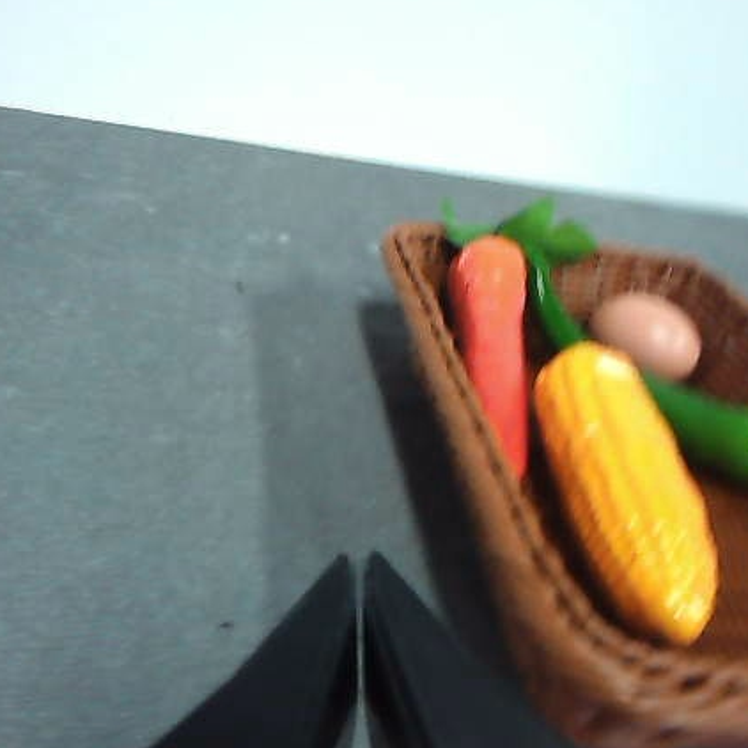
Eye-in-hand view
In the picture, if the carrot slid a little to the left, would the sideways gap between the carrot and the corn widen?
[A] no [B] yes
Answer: B
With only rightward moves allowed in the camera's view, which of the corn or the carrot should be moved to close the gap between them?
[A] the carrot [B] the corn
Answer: A
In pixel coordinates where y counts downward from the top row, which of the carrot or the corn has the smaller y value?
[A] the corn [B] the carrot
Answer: B
